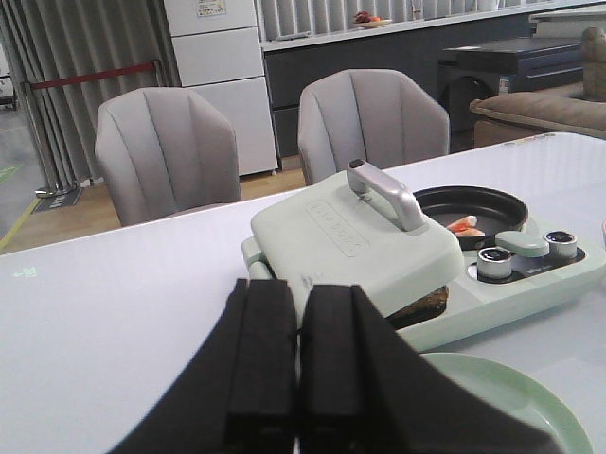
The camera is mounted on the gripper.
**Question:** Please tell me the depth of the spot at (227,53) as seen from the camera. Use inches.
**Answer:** about 126.4 in

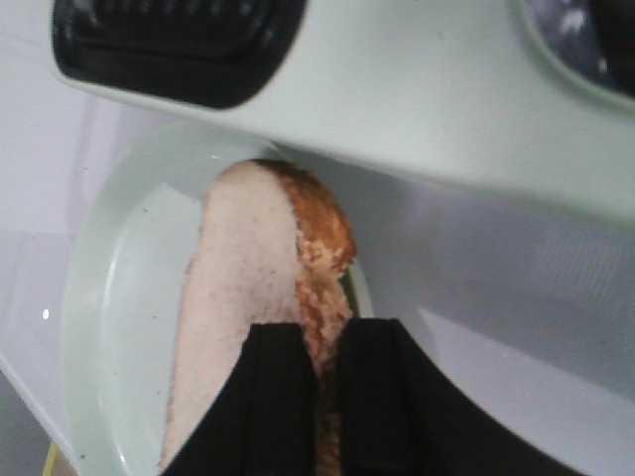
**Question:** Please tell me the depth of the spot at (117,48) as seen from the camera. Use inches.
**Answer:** about 6.7 in

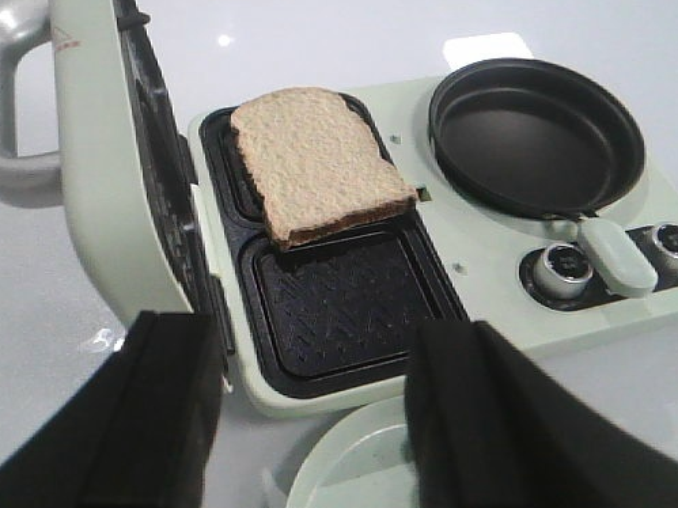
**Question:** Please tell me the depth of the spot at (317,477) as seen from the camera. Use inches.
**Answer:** about 16.4 in

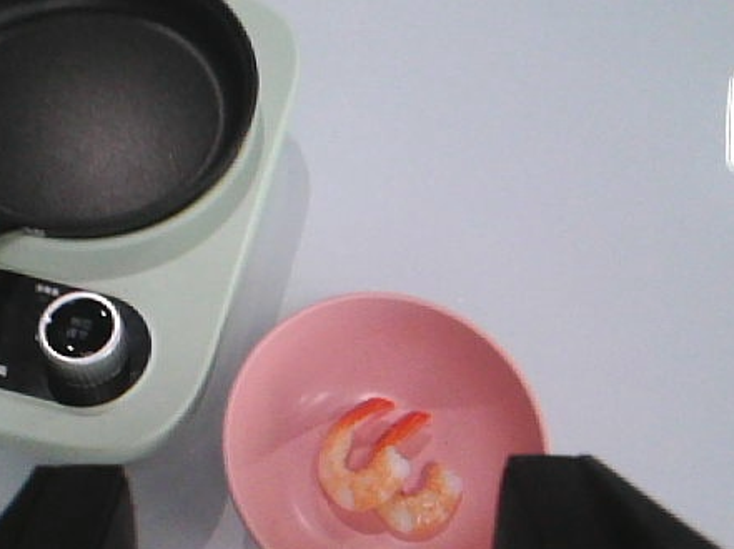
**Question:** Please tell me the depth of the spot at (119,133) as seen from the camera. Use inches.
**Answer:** about 15.4 in

